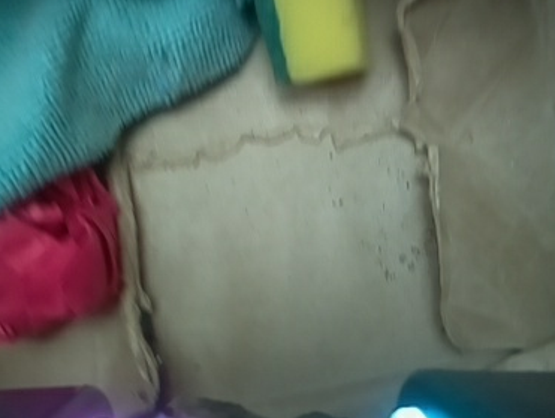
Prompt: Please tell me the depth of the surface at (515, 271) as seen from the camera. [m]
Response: The camera's distance to the surface at (515, 271) comes out to 0.170 meters.

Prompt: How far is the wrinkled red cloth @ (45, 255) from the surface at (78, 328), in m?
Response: In the real scene, the wrinkled red cloth @ (45, 255) and the surface at (78, 328) are separated by 0.046 meters, point to point.

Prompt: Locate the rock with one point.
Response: I don't see any rock in this image.

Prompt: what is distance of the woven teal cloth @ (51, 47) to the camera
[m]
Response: Along the camera's viewing axis, the woven teal cloth @ (51, 47) is 0.128 meters out.

